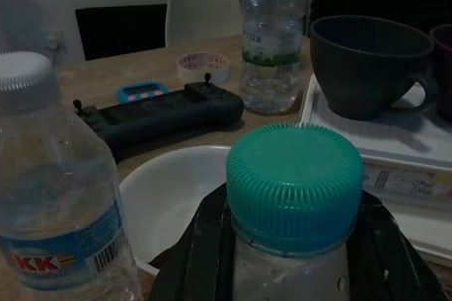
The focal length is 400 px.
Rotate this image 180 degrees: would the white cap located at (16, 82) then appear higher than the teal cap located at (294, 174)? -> No
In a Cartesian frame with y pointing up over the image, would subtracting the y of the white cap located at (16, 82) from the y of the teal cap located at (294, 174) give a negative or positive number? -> Negative
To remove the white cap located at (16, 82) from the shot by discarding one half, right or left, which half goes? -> Left
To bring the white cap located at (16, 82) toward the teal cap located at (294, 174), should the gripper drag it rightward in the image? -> Yes
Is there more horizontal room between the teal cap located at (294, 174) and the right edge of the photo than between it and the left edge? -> No
